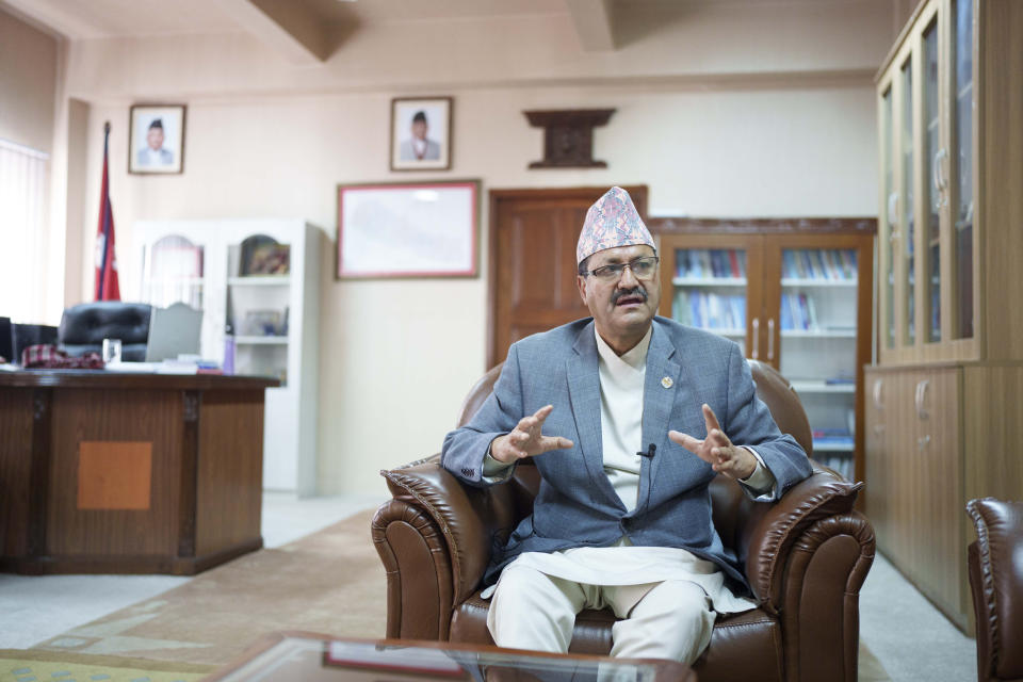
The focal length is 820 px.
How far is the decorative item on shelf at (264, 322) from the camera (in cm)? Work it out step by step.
Endpoints: (242, 322), (283, 323)
Real size: about 28.3 cm
Size in pixels = sqrt((283 - 242)^2 + (323 - 322)^2) = 41 px
Distance = focal length * real size / size in pixels = 820 * 28.3 / 41 = 566.0 cm
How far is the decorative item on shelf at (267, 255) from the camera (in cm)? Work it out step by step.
Endpoints: (238, 255), (290, 255)
Real size: about 35.6 cm
Size in pixels = 290 - 238 = 52 px
Distance = focal length * real size / size in pixels = 820 * 35.6 / 52 = 561.4 cm
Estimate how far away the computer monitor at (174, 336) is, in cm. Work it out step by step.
Endpoints: (174, 303), (174, 359)
Real size: about 25.5 cm
Size in pixels = 359 - 303 = 56 px
Distance = focal length * real size / size in pixels = 820 * 25.5 / 56 = 373.4 cm
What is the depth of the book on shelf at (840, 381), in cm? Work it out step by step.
Endpoints: (825, 380), (856, 381)
Real size: about 19.1 cm
Size in pixels = sqrt((856 - 825)^2 + (381 - 380)^2) = 31 px
Distance = focal length * real size / size in pixels = 820 * 19.1 / 31 = 505.2 cm
